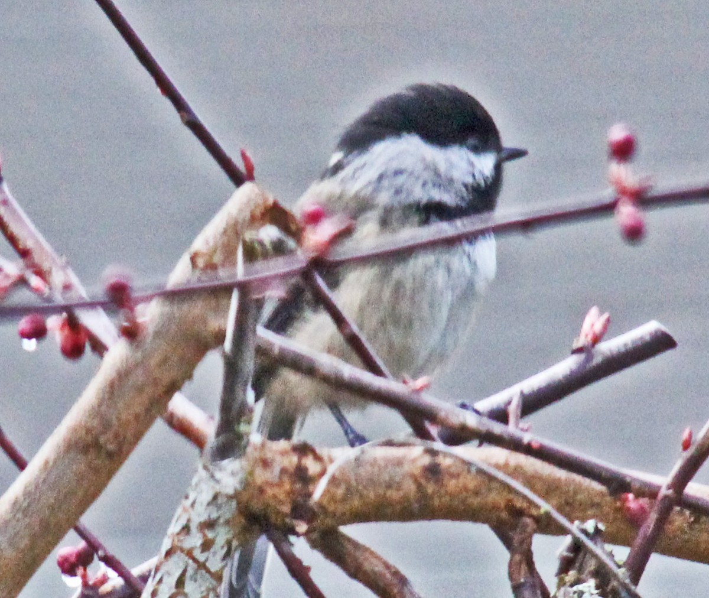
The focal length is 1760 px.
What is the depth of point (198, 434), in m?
0.33
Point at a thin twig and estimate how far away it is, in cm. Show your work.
Pixel: (575, 373)
Opposite edges: (439, 435), (669, 332)
Size in the image = sqrt((669 - 439)^2 + (435 - 332)^2) = 252 px
Actual size ≈ 4.5 cm
Depth = focal length * actual size / size in the image = 1760 * 4.5 / 252 = 31.4 cm
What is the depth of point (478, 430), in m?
0.27
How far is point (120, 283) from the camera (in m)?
0.24
